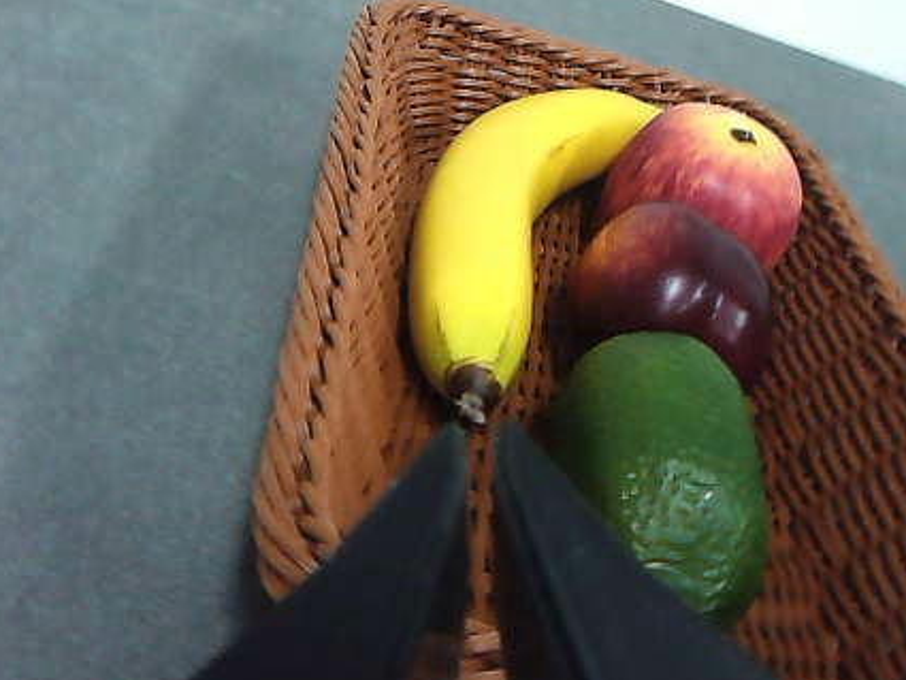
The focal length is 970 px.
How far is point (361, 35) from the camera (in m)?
0.347
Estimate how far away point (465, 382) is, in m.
0.250
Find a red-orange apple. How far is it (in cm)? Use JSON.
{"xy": [715, 173], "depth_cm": 33.1}
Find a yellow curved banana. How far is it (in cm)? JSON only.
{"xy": [487, 229], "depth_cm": 29.2}
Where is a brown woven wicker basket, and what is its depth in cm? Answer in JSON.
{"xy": [333, 265], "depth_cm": 23.7}
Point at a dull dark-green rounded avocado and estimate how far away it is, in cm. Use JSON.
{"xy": [668, 470], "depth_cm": 22.1}
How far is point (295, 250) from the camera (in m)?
0.333
